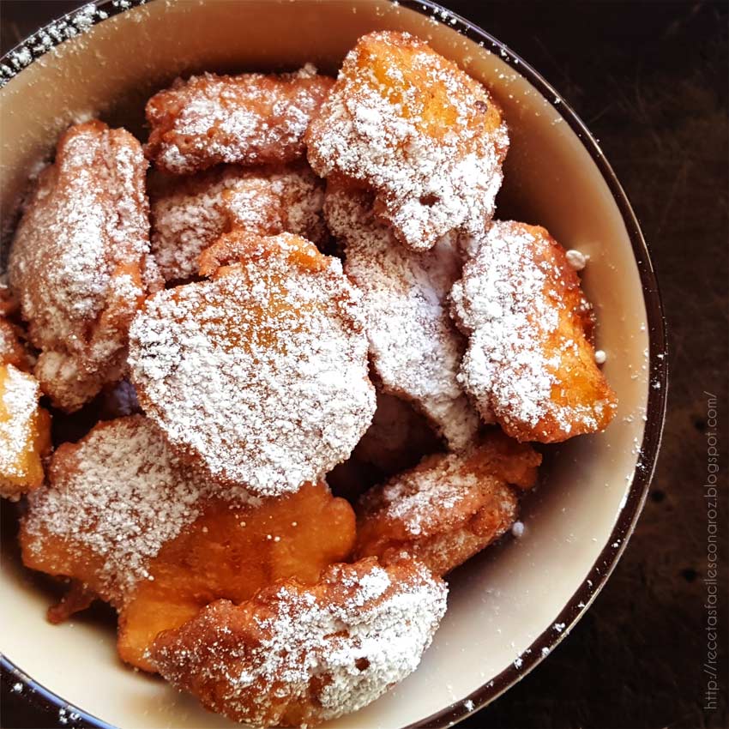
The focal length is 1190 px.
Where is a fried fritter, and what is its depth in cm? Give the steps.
Position in the image: (167, 533)
Opposite edges: (23, 521), (350, 549)
Size in pixels = sqrt((350 - 23)^2 + (549 - 521)^2) = 328 px
Physical size ≈ 7.0 cm
Depth = focal length * physical size / size in pixels = 1190 * 7.0 / 328 = 25.4 cm
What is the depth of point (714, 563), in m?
0.312
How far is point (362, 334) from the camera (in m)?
0.248
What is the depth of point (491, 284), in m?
0.252
